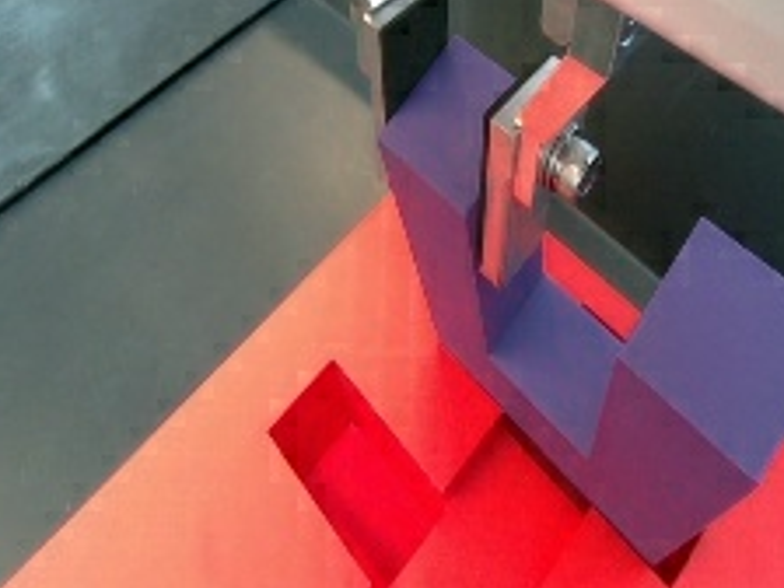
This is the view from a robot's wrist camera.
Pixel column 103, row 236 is zero centimetres above the tabletop.
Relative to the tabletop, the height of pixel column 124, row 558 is five centimetres.
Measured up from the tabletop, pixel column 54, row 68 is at three centimetres.
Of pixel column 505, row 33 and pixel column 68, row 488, pixel column 68, row 488 is lower.
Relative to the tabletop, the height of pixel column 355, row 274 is five centimetres.
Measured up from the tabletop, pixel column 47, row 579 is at five centimetres.
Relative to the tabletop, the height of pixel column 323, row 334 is five centimetres.
